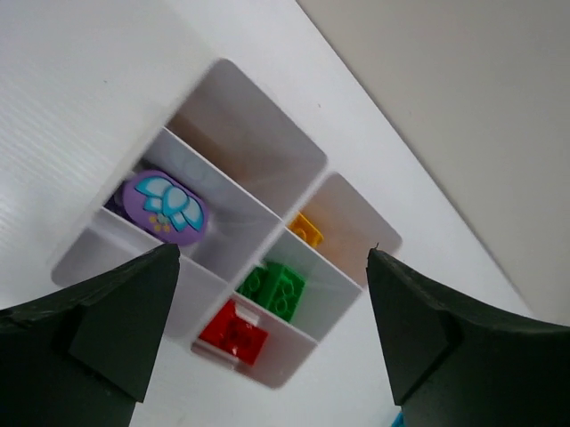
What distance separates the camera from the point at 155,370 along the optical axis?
0.944 feet

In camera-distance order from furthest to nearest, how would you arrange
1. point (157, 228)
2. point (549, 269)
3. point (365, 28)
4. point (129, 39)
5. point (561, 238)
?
point (549, 269)
point (561, 238)
point (365, 28)
point (129, 39)
point (157, 228)

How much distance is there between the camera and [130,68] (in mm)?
285

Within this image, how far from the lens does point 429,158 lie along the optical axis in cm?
51.7

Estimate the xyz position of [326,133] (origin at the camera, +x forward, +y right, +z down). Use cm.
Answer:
(41.5, 4.9, -9.8)

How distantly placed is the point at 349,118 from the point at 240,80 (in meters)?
0.267

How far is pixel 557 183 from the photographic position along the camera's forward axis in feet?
1.460

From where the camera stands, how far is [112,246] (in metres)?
0.232

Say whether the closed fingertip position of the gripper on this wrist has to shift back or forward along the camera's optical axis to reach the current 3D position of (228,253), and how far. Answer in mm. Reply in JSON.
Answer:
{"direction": "forward", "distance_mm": 104}

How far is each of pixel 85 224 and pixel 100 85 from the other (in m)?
0.141

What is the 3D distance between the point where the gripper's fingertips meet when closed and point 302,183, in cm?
9.9

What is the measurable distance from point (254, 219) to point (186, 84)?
15.3 cm

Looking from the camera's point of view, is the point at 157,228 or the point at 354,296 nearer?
the point at 157,228

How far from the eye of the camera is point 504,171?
1.539 ft

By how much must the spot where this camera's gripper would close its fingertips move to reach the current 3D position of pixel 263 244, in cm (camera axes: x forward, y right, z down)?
(8.1, -0.8, 0.1)

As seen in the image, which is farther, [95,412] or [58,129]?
[58,129]

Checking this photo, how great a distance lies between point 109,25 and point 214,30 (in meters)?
0.094

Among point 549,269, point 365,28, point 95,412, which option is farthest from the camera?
point 549,269

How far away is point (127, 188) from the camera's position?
22.6 cm

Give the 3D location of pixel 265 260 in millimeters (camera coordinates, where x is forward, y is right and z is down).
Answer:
(326, -18, 40)

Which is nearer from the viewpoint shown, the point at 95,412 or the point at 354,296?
the point at 95,412

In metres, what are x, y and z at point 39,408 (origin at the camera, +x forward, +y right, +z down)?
(0.071, -0.050, 0.039)

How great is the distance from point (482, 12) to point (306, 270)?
0.947 ft

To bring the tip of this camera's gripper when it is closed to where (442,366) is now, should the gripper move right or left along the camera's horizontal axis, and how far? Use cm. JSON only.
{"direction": "right", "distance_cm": 4.2}

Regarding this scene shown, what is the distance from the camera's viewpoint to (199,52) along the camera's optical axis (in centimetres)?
32.1

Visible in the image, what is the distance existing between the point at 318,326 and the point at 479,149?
1.110 feet

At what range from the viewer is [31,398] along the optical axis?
2.65 inches
